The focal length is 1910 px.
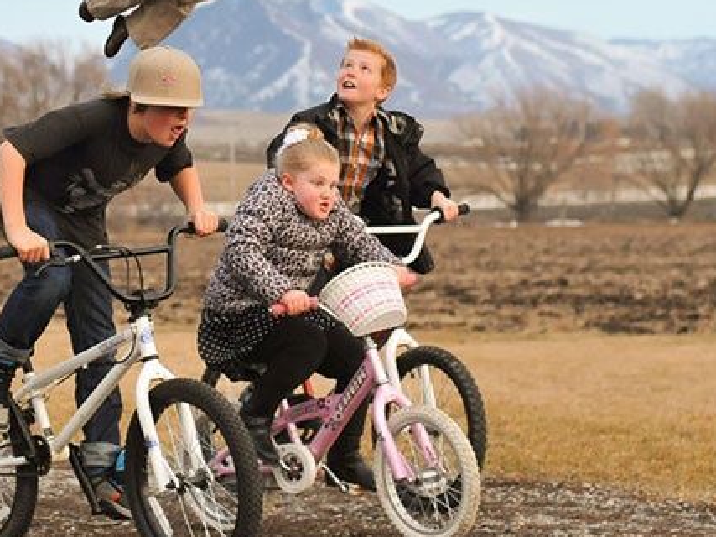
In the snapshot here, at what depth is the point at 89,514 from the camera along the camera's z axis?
9.24 m

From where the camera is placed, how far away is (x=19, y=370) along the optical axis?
8.15m

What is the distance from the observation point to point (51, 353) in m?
24.5

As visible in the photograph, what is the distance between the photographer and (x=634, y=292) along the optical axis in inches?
1494

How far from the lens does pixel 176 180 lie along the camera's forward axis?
8.41m

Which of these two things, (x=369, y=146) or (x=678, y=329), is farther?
(x=678, y=329)

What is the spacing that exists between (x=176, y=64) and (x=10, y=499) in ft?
6.58

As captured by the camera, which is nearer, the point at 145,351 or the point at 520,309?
the point at 145,351

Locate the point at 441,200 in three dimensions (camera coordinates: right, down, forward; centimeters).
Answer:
(40, -32, 910)

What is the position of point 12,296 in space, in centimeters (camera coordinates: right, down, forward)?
(-144, 12, 792)

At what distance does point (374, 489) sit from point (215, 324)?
3.34 feet

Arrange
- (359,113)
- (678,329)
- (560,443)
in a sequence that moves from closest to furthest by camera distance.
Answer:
1. (359,113)
2. (560,443)
3. (678,329)

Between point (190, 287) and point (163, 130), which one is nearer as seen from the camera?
point (163, 130)

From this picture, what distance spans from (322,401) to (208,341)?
22.0 inches

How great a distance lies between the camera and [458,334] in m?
30.1

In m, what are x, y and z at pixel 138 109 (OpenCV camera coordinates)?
(-0.91, -0.66, 7.84)

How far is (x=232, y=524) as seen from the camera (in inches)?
286

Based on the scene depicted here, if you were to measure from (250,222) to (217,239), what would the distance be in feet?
179

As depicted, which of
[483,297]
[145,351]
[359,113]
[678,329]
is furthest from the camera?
[483,297]

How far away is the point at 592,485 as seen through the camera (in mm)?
10304

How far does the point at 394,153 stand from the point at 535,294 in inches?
1163

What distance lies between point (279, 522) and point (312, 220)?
1654 mm

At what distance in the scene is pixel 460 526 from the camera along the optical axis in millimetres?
7714
